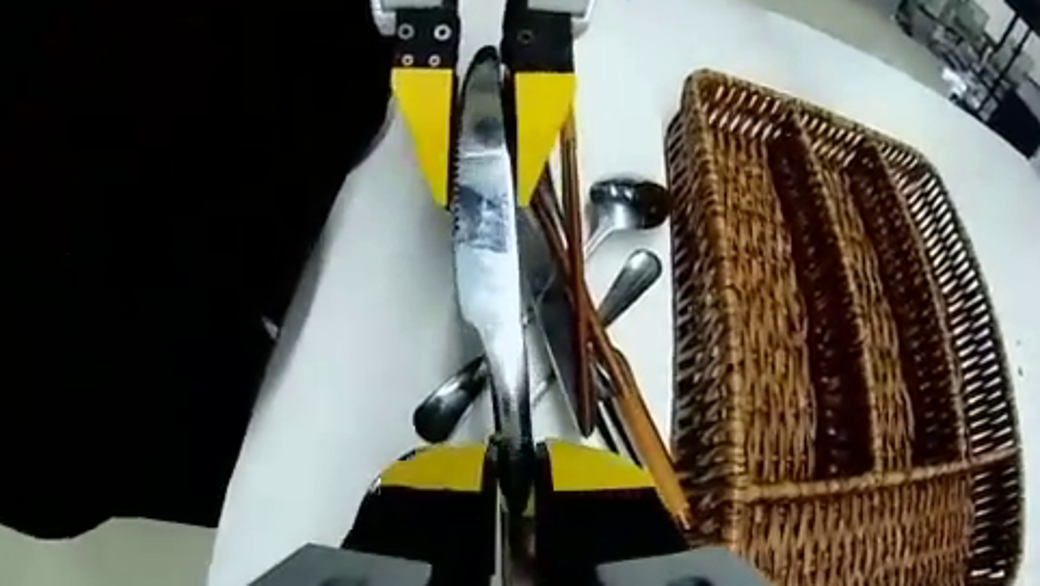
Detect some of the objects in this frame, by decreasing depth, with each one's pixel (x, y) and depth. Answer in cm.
- metal spoon: [617, 204]; 25.0 cm
- wooden chopstick: [574, 219]; 23.6 cm
- metal spoon: [437, 416]; 18.6 cm
- wooden chopstick: [636, 418]; 16.8 cm

